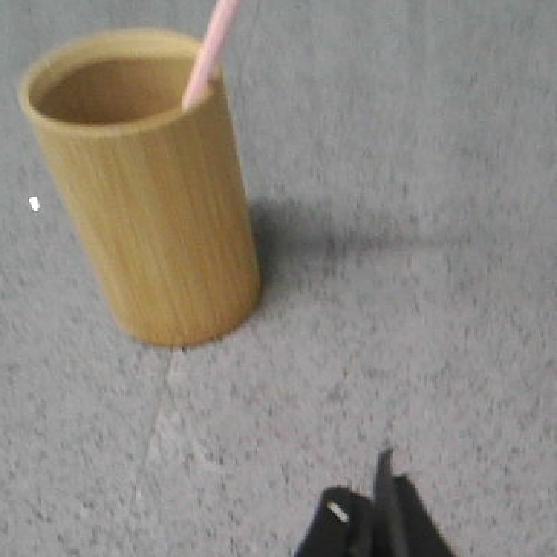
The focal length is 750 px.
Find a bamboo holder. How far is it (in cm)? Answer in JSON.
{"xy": [150, 187], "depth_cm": 30.5}
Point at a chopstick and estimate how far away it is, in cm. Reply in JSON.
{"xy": [214, 45], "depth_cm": 28.8}
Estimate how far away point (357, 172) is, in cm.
46.7
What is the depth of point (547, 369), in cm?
36.0
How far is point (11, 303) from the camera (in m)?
0.409
